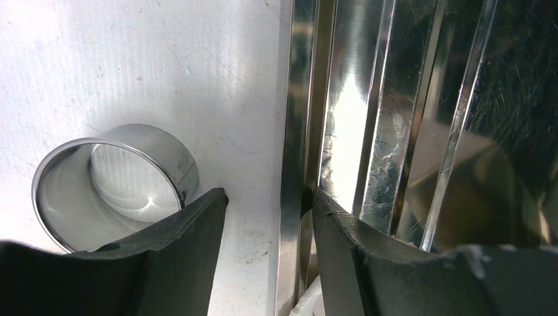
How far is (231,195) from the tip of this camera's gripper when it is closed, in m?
0.019

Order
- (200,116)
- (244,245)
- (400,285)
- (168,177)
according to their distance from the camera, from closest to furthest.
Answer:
1. (400,285)
2. (168,177)
3. (200,116)
4. (244,245)

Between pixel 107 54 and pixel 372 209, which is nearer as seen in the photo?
pixel 107 54

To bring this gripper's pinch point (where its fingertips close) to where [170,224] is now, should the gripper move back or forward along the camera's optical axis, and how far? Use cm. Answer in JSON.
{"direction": "back", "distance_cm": 5.6}

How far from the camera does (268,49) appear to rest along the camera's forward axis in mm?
126

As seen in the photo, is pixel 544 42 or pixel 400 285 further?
pixel 544 42

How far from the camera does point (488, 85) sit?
13.3 cm

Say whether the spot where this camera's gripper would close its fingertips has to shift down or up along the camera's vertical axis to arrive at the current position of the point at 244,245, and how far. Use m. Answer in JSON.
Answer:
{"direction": "down", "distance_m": 0.031}

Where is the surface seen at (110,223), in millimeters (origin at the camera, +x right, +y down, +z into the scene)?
(-86, 32, 145)

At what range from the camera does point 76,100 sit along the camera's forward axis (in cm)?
13.2

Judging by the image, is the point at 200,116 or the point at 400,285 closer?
the point at 400,285

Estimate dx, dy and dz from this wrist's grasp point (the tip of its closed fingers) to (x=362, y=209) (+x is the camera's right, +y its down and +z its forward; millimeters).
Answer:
(51, 9, 5)

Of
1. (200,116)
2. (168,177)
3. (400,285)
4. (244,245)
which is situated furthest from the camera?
(244,245)

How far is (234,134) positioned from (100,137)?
0.187 feet

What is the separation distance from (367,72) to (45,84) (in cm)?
14.8

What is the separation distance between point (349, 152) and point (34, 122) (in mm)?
153

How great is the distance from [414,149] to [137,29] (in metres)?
0.141

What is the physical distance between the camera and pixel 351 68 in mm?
130

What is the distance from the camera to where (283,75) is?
130 millimetres

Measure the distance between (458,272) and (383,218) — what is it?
0.429ft

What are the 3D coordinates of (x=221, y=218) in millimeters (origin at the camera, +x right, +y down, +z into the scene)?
(-27, 27, 137)

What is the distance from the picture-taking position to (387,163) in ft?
0.478

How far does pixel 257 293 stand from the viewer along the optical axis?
175mm

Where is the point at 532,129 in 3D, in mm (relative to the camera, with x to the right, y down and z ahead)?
(126, -16, 139)

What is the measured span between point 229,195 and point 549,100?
0.163 m

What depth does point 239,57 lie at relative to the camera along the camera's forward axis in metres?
0.127

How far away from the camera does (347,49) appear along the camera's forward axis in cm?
12.7
